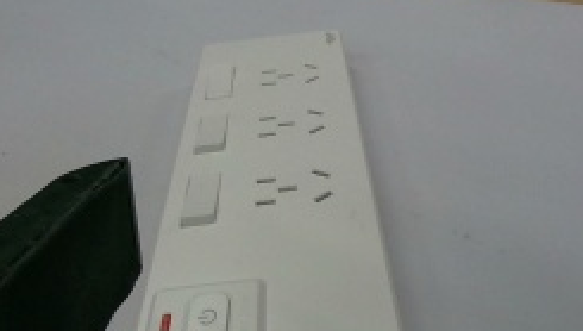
In this picture, how far from the camera is the spot at pixel (377,148) in meters? Answer: Approx. 0.261 meters.
What distance is the spot at pixel (146,51) from the camera at in meters? Answer: Approx. 0.376 meters.
Please report the distance between the lens and the spot at pixel (277,277). [meters] Answer: Approx. 0.181 meters.
Of the spot at pixel (548,205) and the spot at pixel (536,315), which has the smaller depth? Answer: The spot at pixel (536,315).
Give me the direct distance from the spot at pixel (536,315) to the spot at pixel (548,205). [meters] Answer: Approx. 0.056 meters.
What's the distance to the spot at pixel (67,203) from the camera position in meters? Answer: Approx. 0.079 meters.
I'd like the distance from the camera to the spot at pixel (341,153). [meters] Answer: Approx. 0.224 meters.
